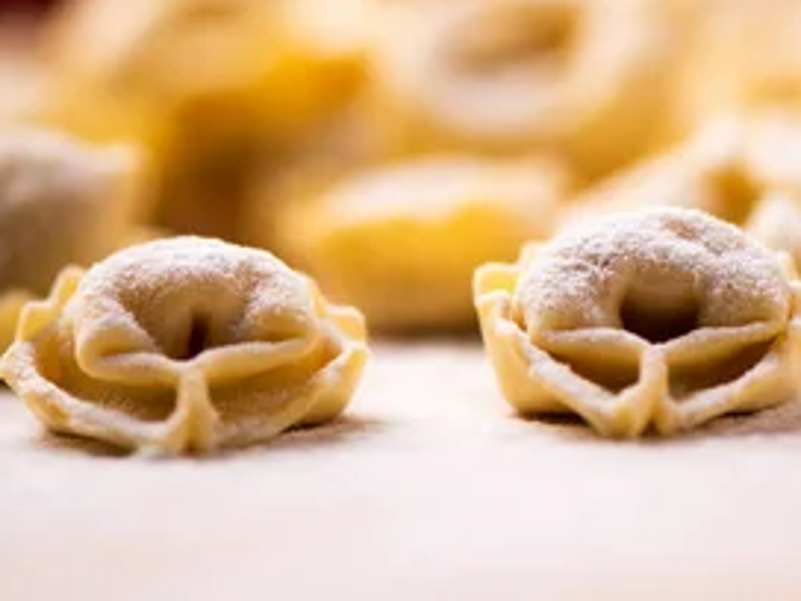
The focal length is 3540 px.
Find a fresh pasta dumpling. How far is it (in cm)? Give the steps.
Location: (186, 349)
Edge pixels: (1, 357), (366, 346)
Size in pixels = √((366 - 1)² + (357 - 346)²) = 365 px
True size ≈ 3.1 cm
Depth = focal length × true size / size in pixels = 3540 × 3.1 / 365 = 30.1 cm
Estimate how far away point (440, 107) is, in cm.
38.9
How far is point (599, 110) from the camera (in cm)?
38.5
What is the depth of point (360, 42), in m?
0.41
